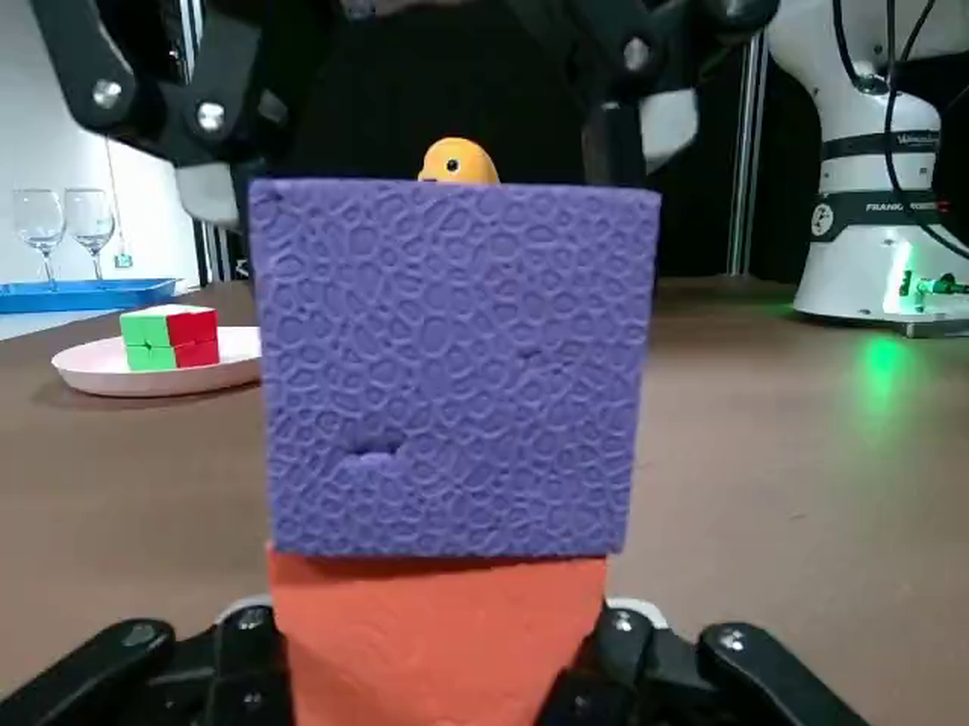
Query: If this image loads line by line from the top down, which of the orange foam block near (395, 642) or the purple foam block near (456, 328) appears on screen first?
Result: the purple foam block
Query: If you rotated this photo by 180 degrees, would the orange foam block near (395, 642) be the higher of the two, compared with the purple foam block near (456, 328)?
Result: yes
